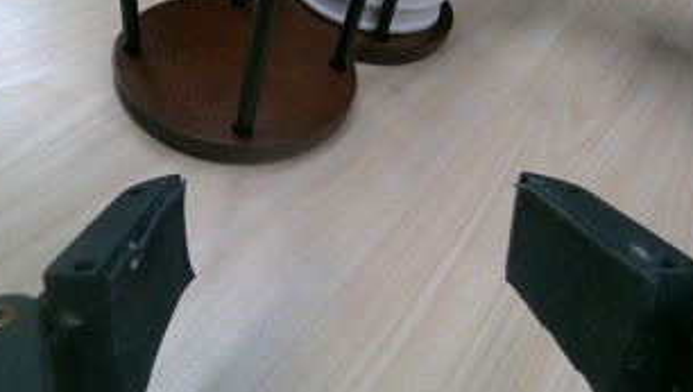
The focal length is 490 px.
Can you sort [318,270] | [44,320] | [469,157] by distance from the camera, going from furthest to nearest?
[469,157]
[318,270]
[44,320]

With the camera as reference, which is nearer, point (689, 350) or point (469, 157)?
point (689, 350)

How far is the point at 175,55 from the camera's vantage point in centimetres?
20.4

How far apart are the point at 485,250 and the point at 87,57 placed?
18.8 cm

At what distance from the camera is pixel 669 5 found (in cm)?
40.3

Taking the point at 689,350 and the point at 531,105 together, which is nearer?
the point at 689,350

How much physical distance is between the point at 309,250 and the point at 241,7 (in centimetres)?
13.5

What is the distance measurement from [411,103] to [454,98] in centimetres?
2.6

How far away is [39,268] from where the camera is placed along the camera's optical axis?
0.146m

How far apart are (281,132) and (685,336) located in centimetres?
14.8

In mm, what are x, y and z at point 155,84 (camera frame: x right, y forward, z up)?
(-77, 191, 45)

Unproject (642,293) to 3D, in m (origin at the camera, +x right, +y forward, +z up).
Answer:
(0.040, 0.071, -0.013)

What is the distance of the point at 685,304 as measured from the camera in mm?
71

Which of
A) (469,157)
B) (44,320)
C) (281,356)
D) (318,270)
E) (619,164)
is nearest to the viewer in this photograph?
(44,320)

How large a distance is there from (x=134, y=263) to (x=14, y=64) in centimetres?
17.4

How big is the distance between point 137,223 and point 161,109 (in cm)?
11.8

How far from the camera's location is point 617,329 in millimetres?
76

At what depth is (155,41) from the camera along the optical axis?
0.207 meters

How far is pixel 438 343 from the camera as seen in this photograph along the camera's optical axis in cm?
16.9

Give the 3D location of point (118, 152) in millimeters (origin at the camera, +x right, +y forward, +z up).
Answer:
(-87, 180, 16)

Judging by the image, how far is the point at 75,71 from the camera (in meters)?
0.199

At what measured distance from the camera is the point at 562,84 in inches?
11.40

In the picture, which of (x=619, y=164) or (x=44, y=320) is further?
(x=619, y=164)
